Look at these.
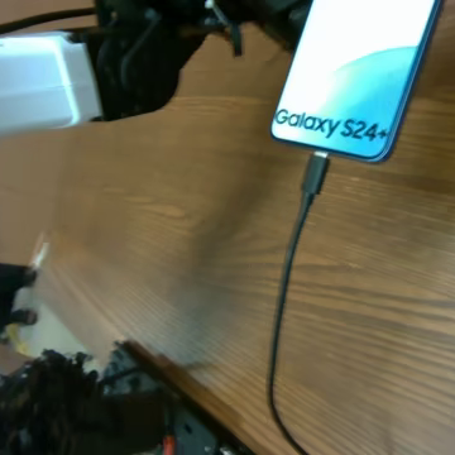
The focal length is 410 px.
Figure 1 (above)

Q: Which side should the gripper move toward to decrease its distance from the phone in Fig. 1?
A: right
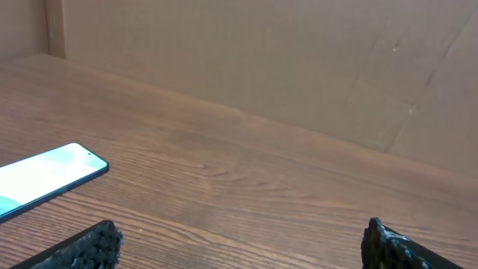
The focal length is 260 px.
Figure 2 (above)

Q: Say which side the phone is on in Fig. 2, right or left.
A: left
